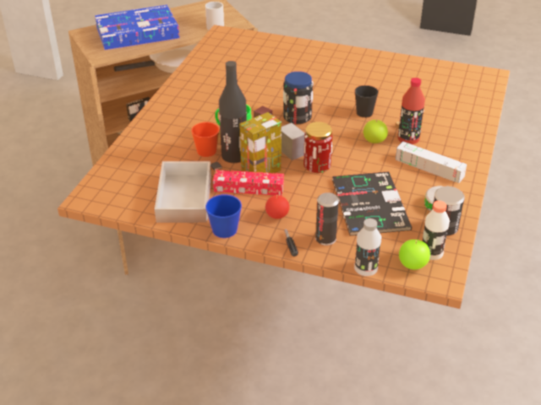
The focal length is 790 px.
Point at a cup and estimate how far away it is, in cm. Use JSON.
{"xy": [205, 138], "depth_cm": 223.0}
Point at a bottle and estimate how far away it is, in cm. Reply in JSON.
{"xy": [368, 249], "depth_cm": 185.2}
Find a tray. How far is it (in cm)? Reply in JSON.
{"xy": [183, 192], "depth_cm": 215.2}
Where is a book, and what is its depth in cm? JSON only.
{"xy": [370, 202], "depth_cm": 210.3}
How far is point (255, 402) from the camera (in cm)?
265.6
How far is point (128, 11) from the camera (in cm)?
311.7
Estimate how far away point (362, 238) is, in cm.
184.7
